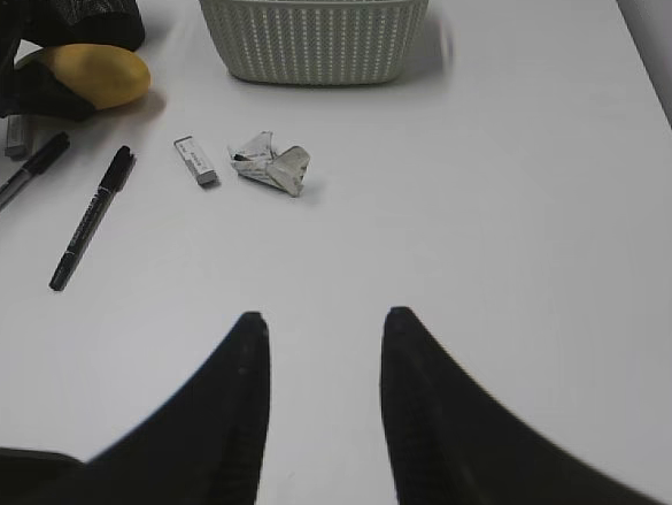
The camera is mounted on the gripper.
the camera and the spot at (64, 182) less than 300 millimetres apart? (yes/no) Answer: No
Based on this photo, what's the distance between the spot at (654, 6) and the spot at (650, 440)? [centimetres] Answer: 46.4
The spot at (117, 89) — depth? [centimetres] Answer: 47.7
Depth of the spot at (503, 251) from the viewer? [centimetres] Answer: 41.7
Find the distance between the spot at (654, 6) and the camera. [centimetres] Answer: 58.5
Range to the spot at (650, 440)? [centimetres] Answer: 33.8
